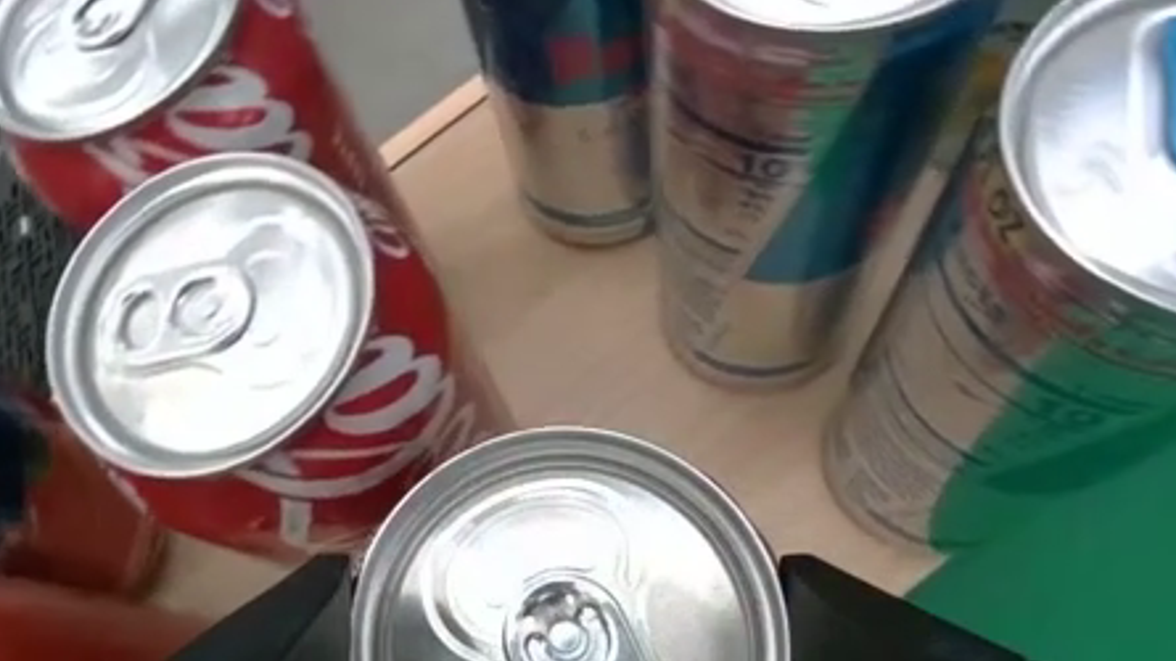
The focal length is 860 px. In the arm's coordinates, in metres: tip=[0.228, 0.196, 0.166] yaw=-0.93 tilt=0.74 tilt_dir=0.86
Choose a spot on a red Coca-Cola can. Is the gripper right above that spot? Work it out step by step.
Red Coca-Cola can: pixel (558, 654)
Spot straight below the gripper: (567, 598)
Offset right in the image ≈ 0.000 m
Offset up in the image ≈ -0.007 m
Image right, in the arm's axes = (cos(yaw), sin(yaw)) = (cos(-0.93), sin(-0.93)) = (0.598, -0.802)
Image up, in the arm's axes = (-sin(yaw), cos(yaw)) = (0.802, 0.598)
Move = offset right · image right + offset up · image up = 0.000 · (0.598, -0.802) + (-0.007) · (0.802, 0.598) = (-0.006, -0.004) m
Goal = tip + move = (0.228, 0.196) + (-0.006, -0.004) = (0.222, 0.192) m
Length of the move = √((-0.006)² + (-0.004)²) = 0.007 m
Lined up (within 0.02 m)? 0.007 < 0.02, so yes
